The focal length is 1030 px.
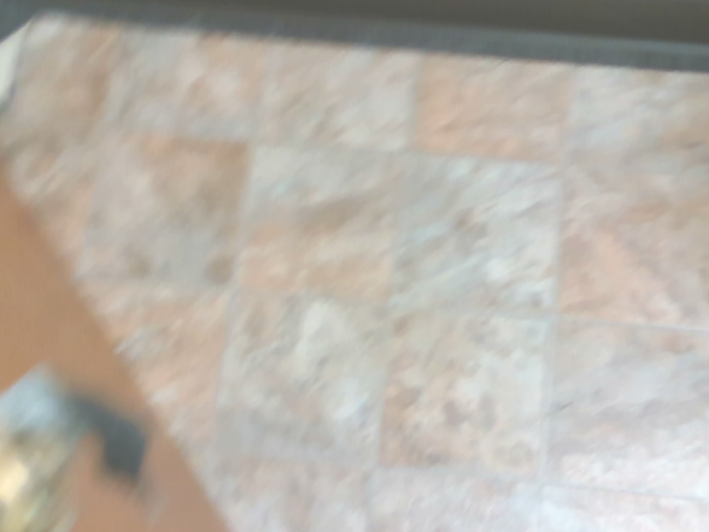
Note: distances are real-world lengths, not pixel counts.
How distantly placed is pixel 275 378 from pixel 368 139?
35.0 cm

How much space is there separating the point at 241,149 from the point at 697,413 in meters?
0.675

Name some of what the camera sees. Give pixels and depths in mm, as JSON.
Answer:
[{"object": "tiled floor", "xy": [557, 337], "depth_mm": 1312}, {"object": "dark baseboard", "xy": [472, 4], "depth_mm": 1452}]

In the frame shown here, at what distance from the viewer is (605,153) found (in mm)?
1395

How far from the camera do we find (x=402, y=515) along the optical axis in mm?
1241

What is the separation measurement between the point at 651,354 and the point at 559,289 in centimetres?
13.9

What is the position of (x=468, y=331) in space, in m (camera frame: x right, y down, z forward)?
(0.146, 0.083, 1.316)

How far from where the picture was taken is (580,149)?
1.397 m

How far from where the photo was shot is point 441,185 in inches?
54.34

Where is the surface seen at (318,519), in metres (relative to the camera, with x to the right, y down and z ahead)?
(-0.043, 0.307, 1.241)

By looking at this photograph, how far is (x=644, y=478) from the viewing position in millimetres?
1254

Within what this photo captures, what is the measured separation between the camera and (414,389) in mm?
1291

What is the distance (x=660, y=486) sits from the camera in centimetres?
125.1

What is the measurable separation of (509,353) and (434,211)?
0.213 meters

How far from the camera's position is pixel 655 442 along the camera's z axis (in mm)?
1269
